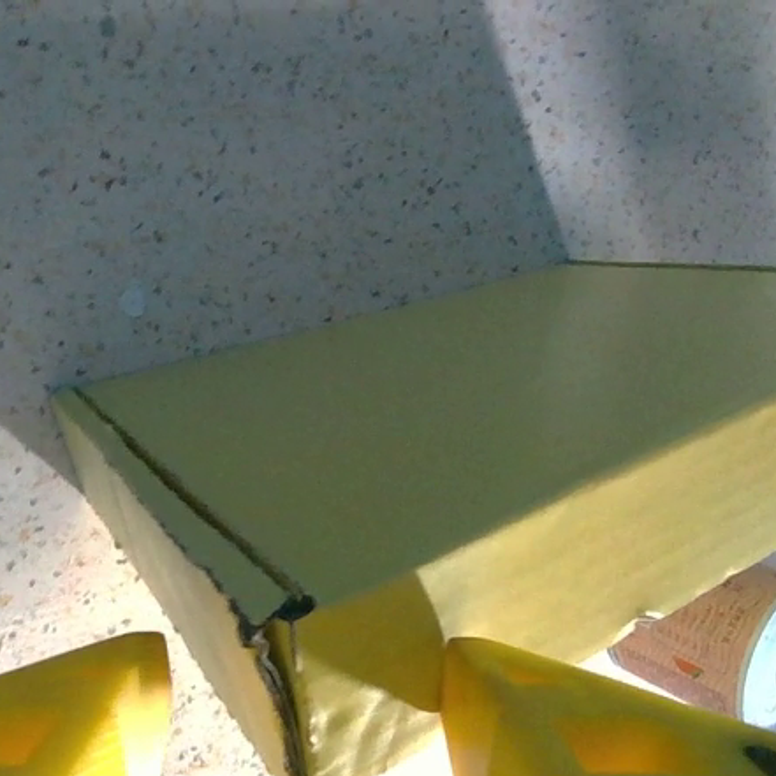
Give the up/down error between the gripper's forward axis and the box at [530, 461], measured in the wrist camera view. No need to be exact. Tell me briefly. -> Nudge it 2 cm up.
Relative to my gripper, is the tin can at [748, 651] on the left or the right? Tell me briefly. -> That's right.
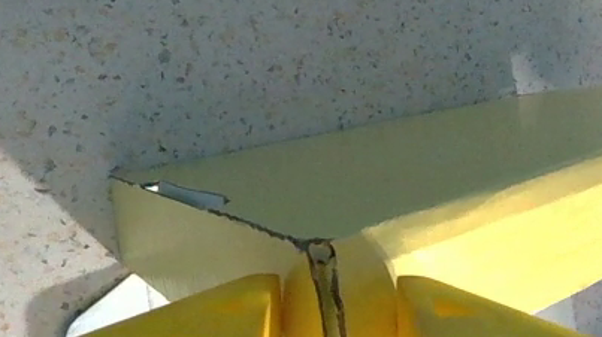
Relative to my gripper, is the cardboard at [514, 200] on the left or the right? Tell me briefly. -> That's right.
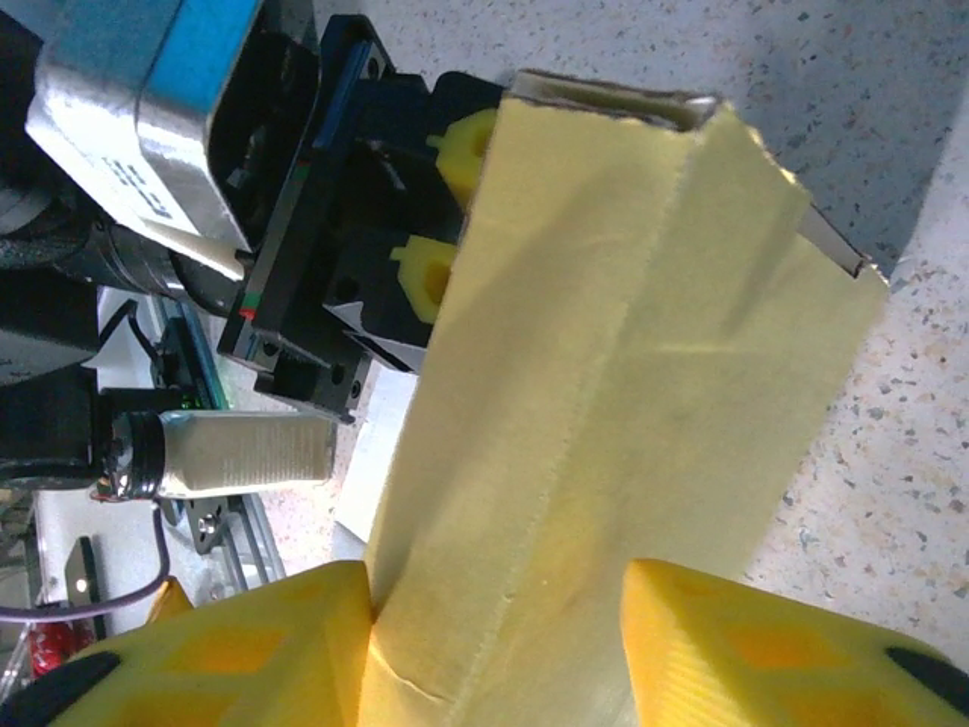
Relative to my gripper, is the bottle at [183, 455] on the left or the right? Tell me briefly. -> That's left.
